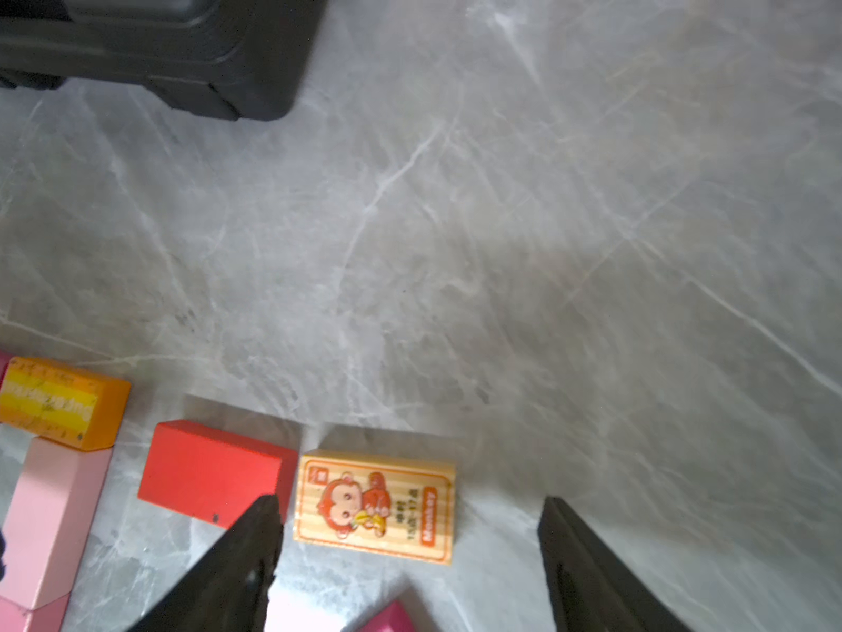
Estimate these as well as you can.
the wooden block at [370, 503] estimated length (inches): 2.4
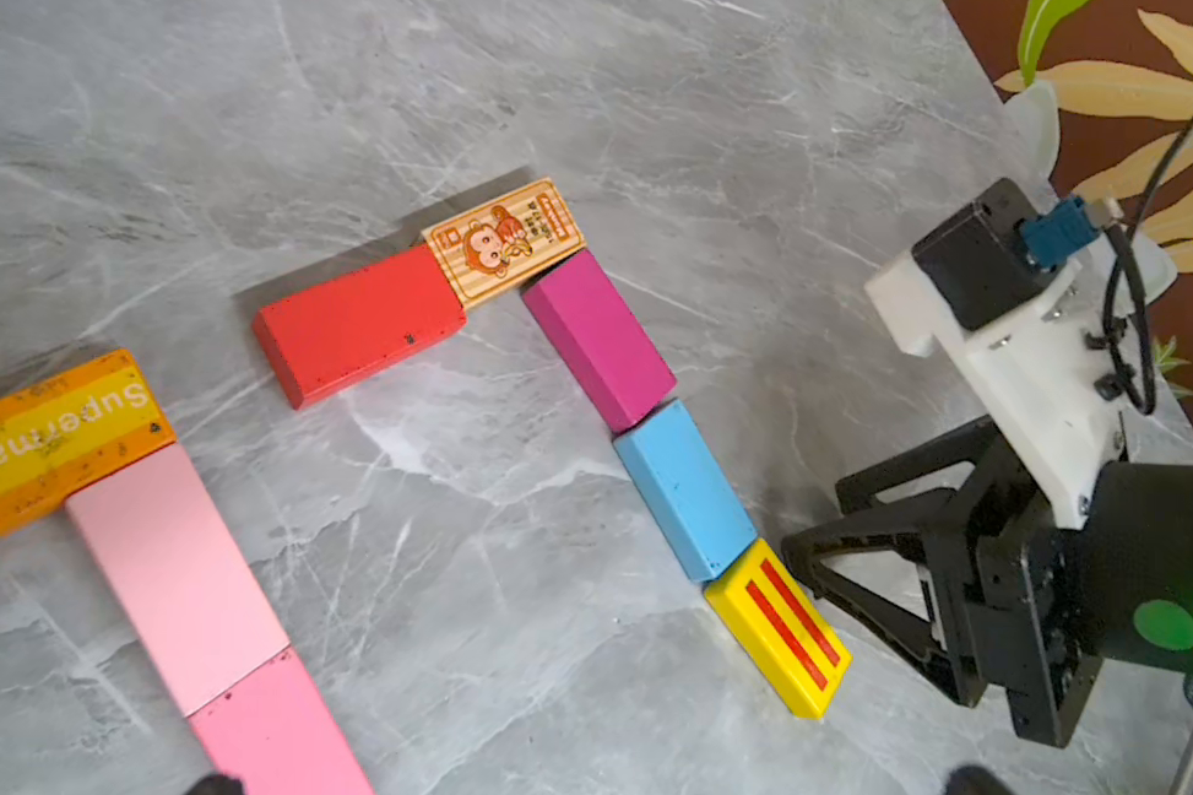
the red block at [388, 311] estimated length (inches): 2.4
